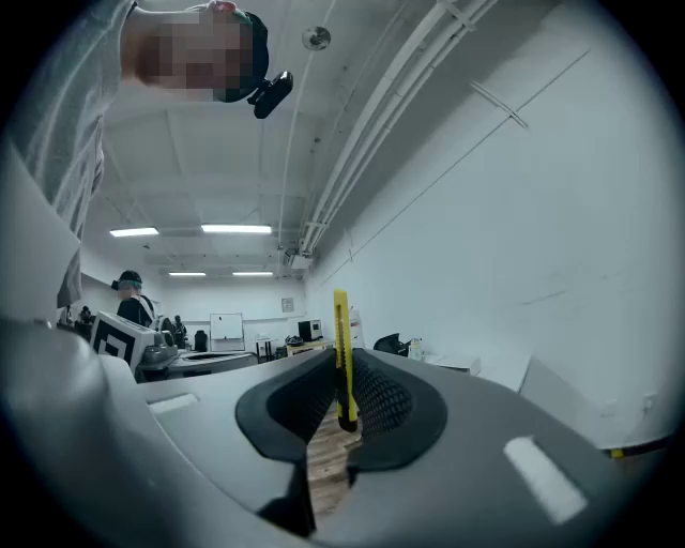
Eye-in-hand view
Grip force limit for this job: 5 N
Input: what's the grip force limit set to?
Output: 5 N
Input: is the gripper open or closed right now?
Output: Closed on an object
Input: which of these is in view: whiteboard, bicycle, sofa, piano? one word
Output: Whiteboard
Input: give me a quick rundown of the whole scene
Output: A fisheye view of a white-walled workroom with pipes and lit fixtures on the ceiling. A person with a head-mounted device leans in at the upper left, and another person is further back near some equipment. In front, black textured fingers on a grey gripper hold a thin yellow tool upright.
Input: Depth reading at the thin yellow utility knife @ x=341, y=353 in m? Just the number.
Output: 0.10
